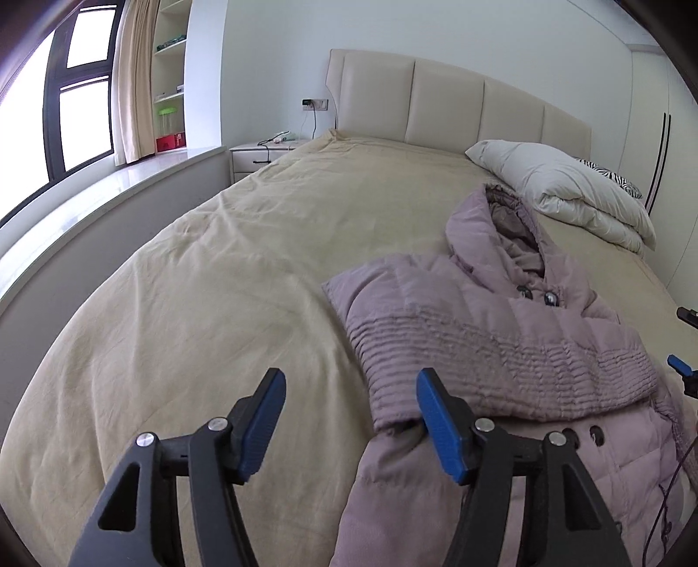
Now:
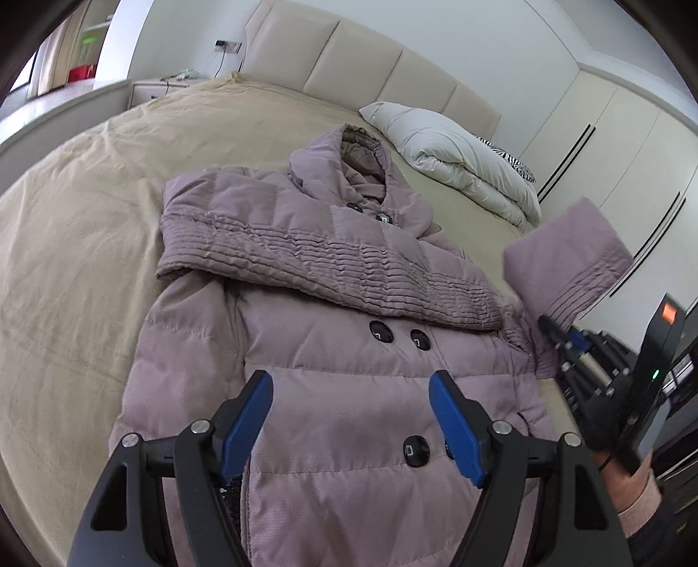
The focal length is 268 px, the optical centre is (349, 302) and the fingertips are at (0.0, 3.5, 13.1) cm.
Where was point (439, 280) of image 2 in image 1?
[608, 358]
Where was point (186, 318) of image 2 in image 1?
[413, 475]
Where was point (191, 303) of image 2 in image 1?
[417, 458]
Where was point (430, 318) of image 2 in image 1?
[606, 409]
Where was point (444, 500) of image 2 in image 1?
out of view
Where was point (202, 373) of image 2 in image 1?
[434, 532]
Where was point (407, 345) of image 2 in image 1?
[590, 446]
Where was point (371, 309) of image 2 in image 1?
[566, 417]
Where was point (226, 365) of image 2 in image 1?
[453, 514]
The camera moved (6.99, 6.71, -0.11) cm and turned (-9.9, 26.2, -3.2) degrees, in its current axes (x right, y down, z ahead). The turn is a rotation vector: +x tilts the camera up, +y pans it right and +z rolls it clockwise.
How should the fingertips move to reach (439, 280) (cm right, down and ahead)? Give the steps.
Same point in image 1: (608, 358)
Lens distortion: too large to triangulate
Estimated depth ≈ 31.7 cm
Right of the camera ≈ 11.2 cm
Down from the camera ≈ -2.7 cm
Offset = (right, down, depth) − fingertips = (11.2, -2.7, 31.7) − (0.0, 3.5, 13.1) = (11.2, -6.2, 18.6) cm
Would the fingertips close on that exact spot? no
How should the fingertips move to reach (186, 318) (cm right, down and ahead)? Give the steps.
Same point in image 1: (413, 475)
Lens distortion: too large to triangulate
Estimated depth ≈ 14.9 cm
Right of the camera ≈ -10.5 cm
Down from the camera ≈ 1.0 cm
Offset = (right, down, depth) − fingertips = (-10.5, 1.0, 14.9) − (0.0, 3.5, 13.1) = (-10.5, -2.5, 1.8) cm
Would the fingertips close on that exact spot? no
